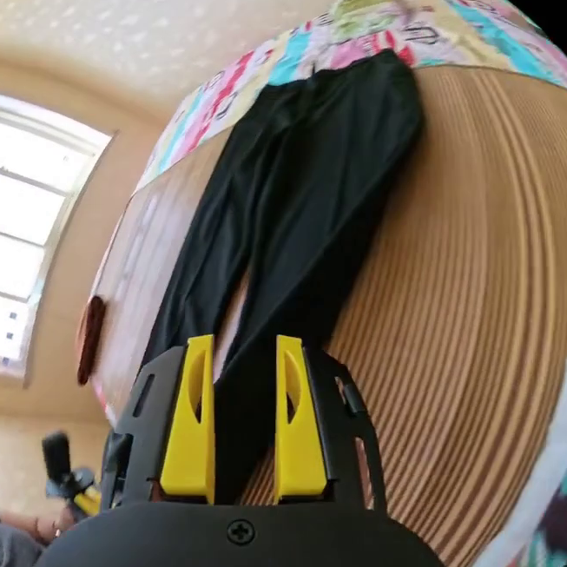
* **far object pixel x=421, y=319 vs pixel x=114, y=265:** Pixel x=114, y=265
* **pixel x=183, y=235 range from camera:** 53.1 cm
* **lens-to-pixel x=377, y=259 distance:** 25.2 cm
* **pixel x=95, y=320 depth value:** 73.1 cm
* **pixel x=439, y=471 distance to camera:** 14.2 cm
